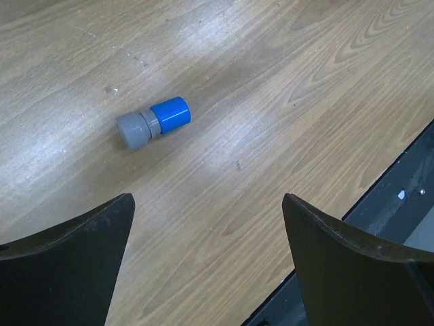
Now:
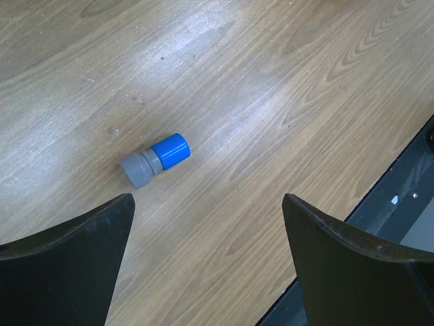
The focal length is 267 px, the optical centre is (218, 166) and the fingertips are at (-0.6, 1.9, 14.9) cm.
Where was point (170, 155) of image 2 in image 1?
[169, 118]
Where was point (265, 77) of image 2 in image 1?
[272, 51]
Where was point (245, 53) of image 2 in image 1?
[251, 25]
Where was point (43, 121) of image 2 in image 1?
[38, 72]
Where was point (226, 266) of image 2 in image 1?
[223, 247]
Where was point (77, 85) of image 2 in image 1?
[77, 38]
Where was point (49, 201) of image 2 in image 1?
[39, 157]
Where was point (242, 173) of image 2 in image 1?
[244, 148]
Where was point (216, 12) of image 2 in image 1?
out of view
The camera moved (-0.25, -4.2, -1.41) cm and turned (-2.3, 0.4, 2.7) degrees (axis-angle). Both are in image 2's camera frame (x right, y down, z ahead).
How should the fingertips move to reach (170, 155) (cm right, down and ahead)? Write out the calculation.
In image 1: (169, 118)
Lens distortion: small
Without the rotation = (169, 118) rotated by (2.3, -0.4, -2.7) degrees = (164, 109)
Disparity in y = 109 − 155 = -46 px
Pixels from centre = 109 − 166 = -57 px
Depth = (focal length × move down − pixels from centre × move ahead) / disparity = (267 × (-4.2) − (-57) × (-1.41)) / (-46) = (-1121.4 − 80.37) / (-46) = -1201.77 / (-46) = 26.1 cm
Right of the camera = (x − centre x) × depth / focal length = (170 − 218) × 26.1 / 267 = -4.7 cm
Down from the camera = (y − centre y) × depth / focal length = (155 − 166) × 26.1 / 267 = -1.1 cm
From the fingertips = (right, down, depth) − fingertips = (-4.7, -1.1, 26.1) − (-0.6, 1.9, 14.9) = (-4.1, -3.0, 11.2) cm
Would closing now pinch that exact spot? no
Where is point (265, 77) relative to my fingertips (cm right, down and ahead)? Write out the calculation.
In image 1: (272, 51)
Lens distortion: small
Without the rotation = (272, 51) rotated by (2.3, -0.4, -2.7) degrees = (265, 36)
Disparity in y = 36 − 77 = -41 px
Pixels from centre = 36 − 166 = -130 px
Depth = (focal length × move down − pixels from centre × move ahead) / disparity = (267 × (-4.2) − (-130) × (-1.41)) / (-41) = (-1121.4 − 183.3) / (-41) = -1304.7 / (-41) = 31.8 cm
Right of the camera = (x − centre x) × depth / focal length = (265 − 218) × 31.8 / 267 = 5.6 cm
Down from the camera = (y − centre y) × depth / focal length = (77 − 166) × 31.8 / 267 = -10.6 cm
From the fingertips = (right, down, depth) − fingertips = (5.6, -10.6, 31.8) − (-0.6, 1.9, 14.9) = (6.2, -12.5, 16.9) cm
Would closing now pinch that exact spot? no
